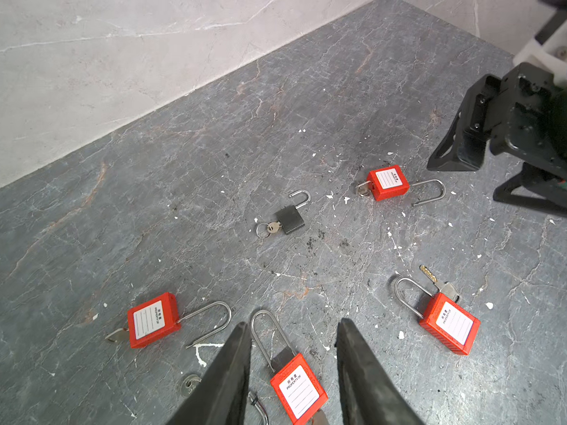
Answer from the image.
If the arm reached for the image centre instead of the red padlock at pixel <450, 323>, which way would it need to shift to reach the red padlock at pixel <450, 323>, right or left?
right
Suppose a calibration error shifted a marker from the small black padlock at pixel <290, 219> to the red padlock at pixel <450, 323>. In which direction is the shift, left or right?
right
